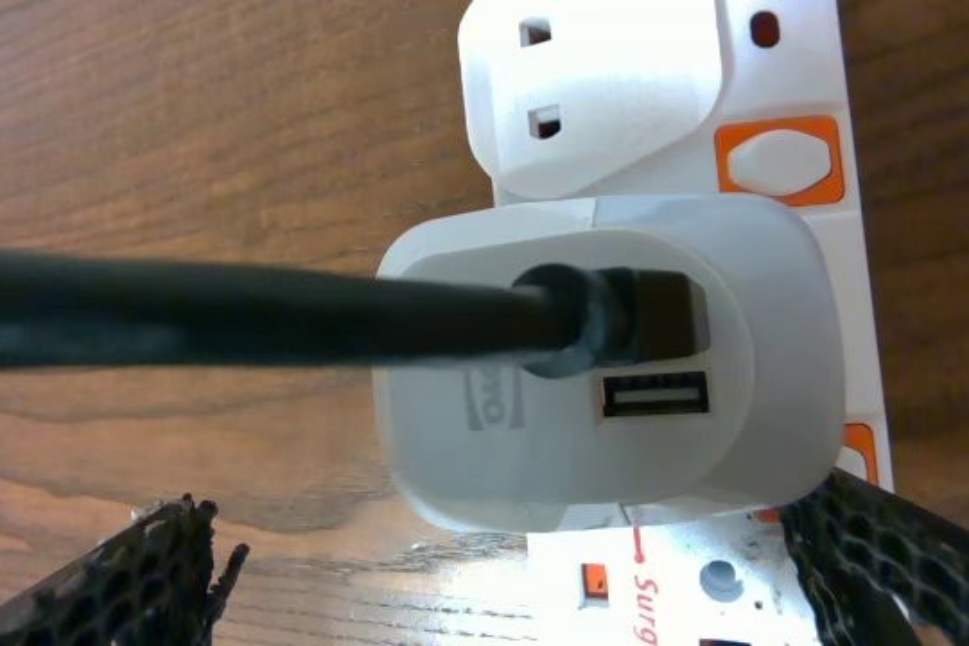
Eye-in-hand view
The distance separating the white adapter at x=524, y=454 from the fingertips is 23mm.
